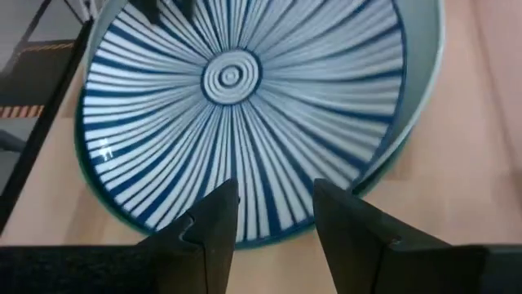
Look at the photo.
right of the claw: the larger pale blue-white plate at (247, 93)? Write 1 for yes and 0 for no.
0
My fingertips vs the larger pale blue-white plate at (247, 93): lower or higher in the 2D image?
The fingertips are lower in the 2D image.
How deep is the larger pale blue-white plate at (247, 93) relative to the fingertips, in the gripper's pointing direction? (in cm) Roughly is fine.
8 centimetres along the approach axis.
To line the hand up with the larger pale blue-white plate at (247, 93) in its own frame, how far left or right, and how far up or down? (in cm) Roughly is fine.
It's 2 centimetres to the left and 3 centimetres up.
